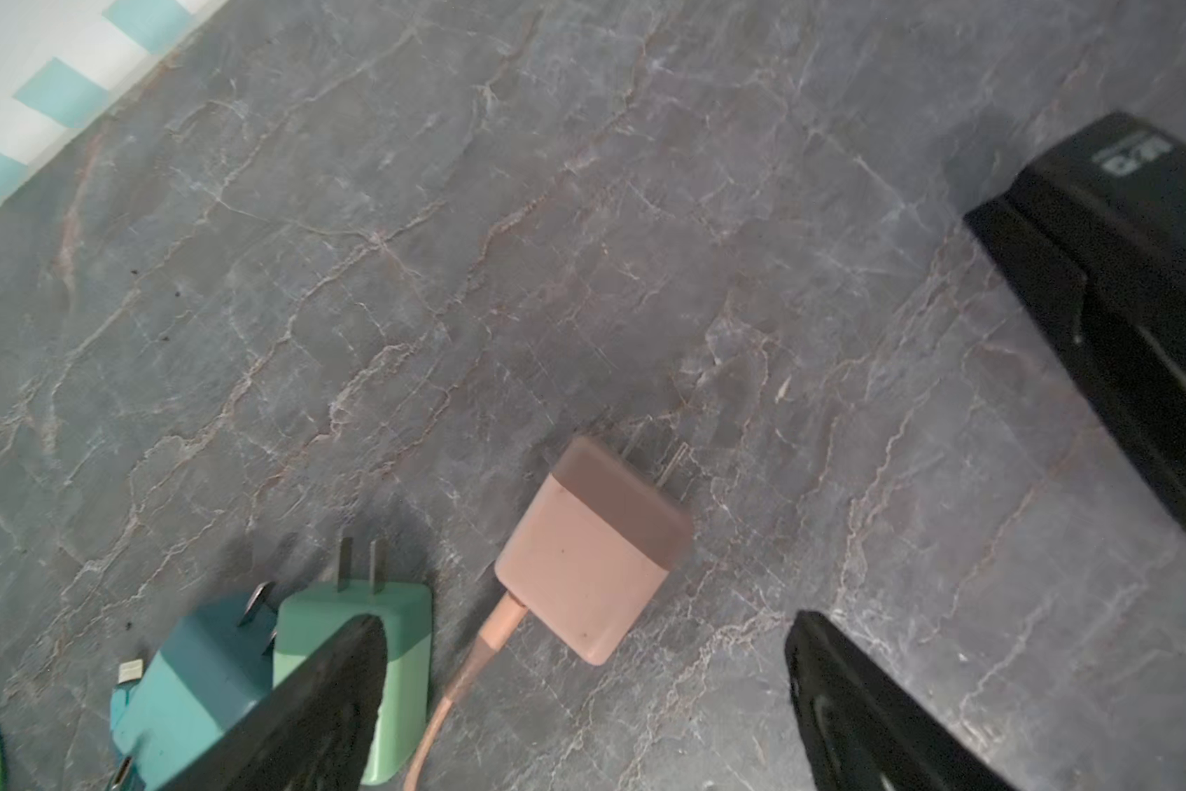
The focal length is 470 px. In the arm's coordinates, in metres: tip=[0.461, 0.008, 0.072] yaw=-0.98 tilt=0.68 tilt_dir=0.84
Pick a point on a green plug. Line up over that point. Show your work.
Green plug: at (314, 611)
Spot straight below the gripper: (616, 610)
Offset right in the image ≈ -0.093 m
Offset up in the image ≈ -0.005 m
Image right, in the arm's axes = (cos(yaw), sin(yaw)) = (cos(-0.98), sin(-0.98)) = (0.557, -0.830)
Image up, in the arm's axes = (-sin(yaw), cos(yaw)) = (0.830, 0.557)
Move = offset right × image right + offset up × image up = -0.093 × (0.557, -0.830) + (-0.005) × (0.830, 0.557) = (-0.056, 0.074) m
Goal = tip + move = (0.461, 0.008) + (-0.056, 0.074) = (0.405, 0.082) m
Length of the move = √((-0.056)² + 0.074²) = 0.093 m
Lined up before moving (within 0.02 m)? 0.093 ≥ 0.02, so no
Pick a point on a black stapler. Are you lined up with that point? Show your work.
Black stapler: at (1126, 235)
Spot straight below the gripper: (616, 610)
Offset right in the image ≈ 0.120 m
Offset up in the image ≈ 0.084 m
Image right, in the arm's axes = (cos(yaw), sin(yaw)) = (cos(-0.98), sin(-0.98)) = (0.557, -0.830)
Image up, in the arm's axes = (-sin(yaw), cos(yaw)) = (0.830, 0.557)
Move = offset right × image right + offset up × image up = 0.120 × (0.557, -0.830) + 0.084 × (0.830, 0.557) = (0.137, -0.053) m
Goal = tip + move = (0.461, 0.008) + (0.137, -0.053) = (0.598, -0.045) m
Length of the move = √(0.137² + (-0.053)²) = 0.147 m
Lined up (within 0.02 m)? 0.147 ≥ 0.02, so no
